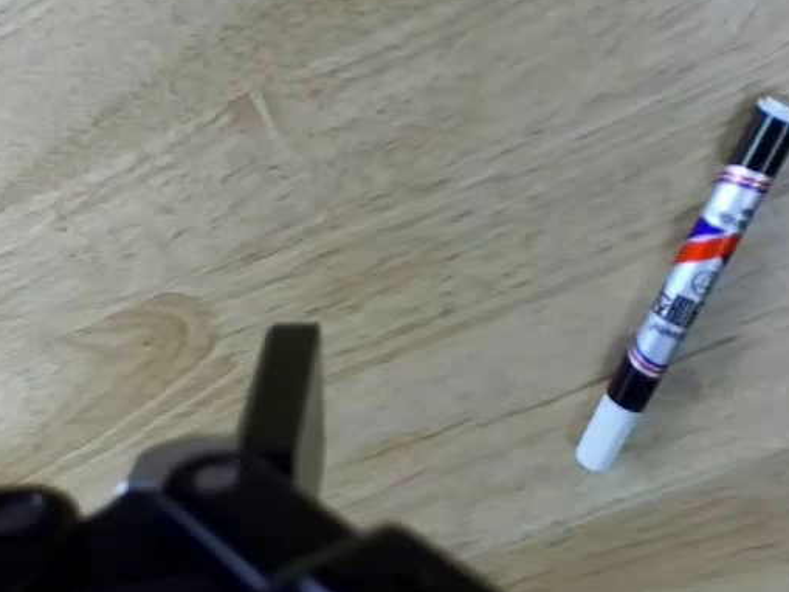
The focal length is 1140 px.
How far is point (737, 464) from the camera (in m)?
0.420
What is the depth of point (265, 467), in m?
0.118
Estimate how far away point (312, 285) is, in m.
0.402
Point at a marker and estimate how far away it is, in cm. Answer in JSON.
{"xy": [698, 279], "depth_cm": 37.6}
